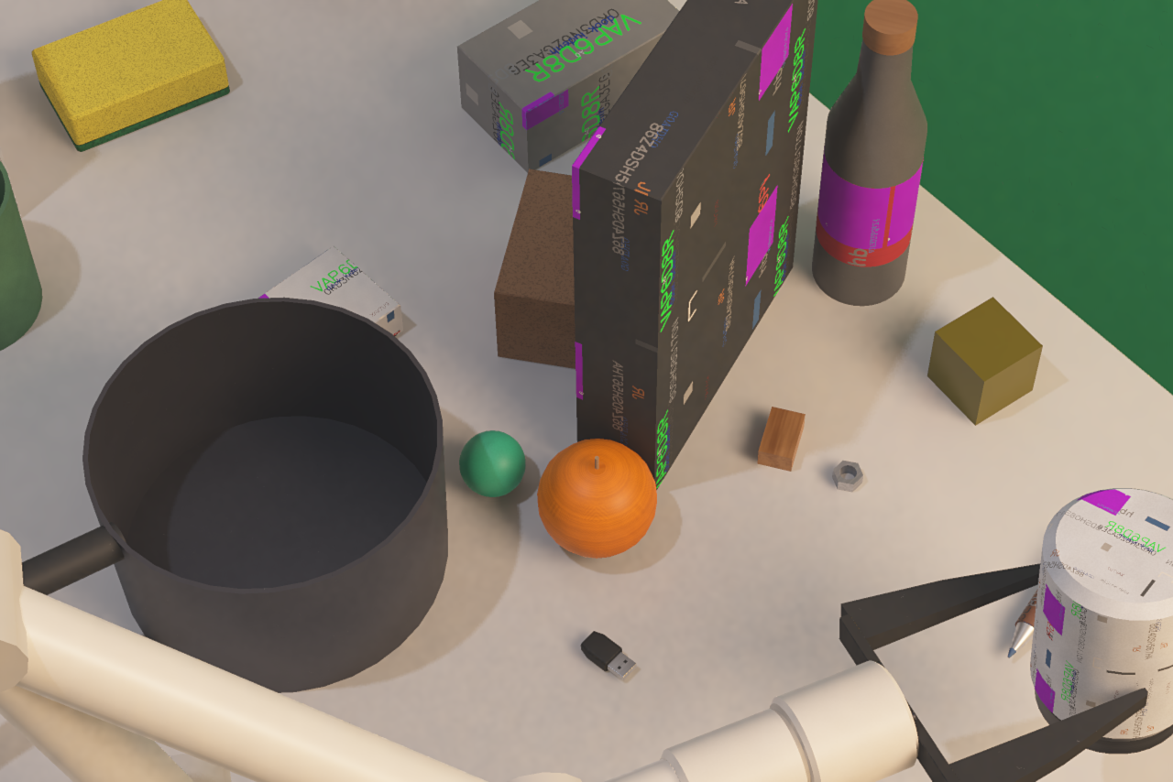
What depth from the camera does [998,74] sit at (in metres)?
2.043

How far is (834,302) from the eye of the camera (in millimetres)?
1595

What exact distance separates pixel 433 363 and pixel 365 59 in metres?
0.264

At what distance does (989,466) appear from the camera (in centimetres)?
152.1

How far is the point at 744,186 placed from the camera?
4.677 ft

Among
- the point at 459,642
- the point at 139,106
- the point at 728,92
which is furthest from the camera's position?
the point at 139,106

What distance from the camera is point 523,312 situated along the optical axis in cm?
152.9

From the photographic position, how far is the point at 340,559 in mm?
1482

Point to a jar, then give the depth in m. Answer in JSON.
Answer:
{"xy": [1107, 613], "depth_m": 1.204}

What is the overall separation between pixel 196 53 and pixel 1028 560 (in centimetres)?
64.5

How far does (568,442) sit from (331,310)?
0.177 m

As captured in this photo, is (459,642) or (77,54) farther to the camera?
(77,54)

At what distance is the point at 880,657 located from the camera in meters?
1.445

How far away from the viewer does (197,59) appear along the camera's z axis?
167.5 centimetres

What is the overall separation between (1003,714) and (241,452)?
1.575ft

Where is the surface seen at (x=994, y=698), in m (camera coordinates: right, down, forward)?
(0.232, 0.175, 1.429)

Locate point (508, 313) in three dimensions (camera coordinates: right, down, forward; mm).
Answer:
(-48, -47, 1533)

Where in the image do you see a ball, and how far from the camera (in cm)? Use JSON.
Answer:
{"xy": [492, 463], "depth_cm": 148.2}

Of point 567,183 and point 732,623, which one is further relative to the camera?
point 567,183
